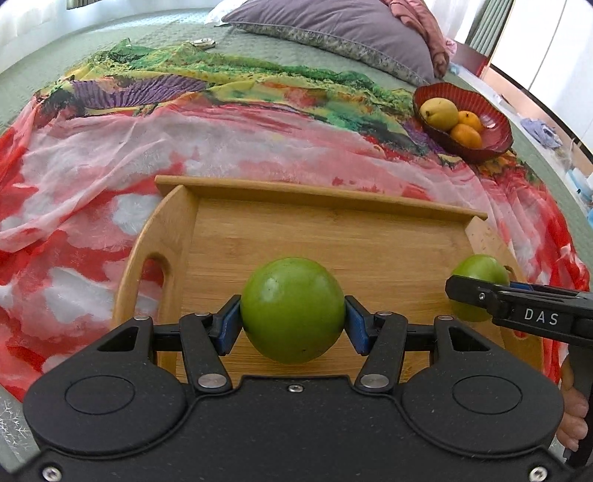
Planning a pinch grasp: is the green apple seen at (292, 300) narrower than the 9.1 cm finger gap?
yes
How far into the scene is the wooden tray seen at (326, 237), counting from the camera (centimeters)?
The wooden tray seen at (326, 237) sits about 23.8 cm away.
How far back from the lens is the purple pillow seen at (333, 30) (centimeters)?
Depth: 61.5 cm.
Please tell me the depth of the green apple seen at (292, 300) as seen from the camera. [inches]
Estimated at 4.6 in.
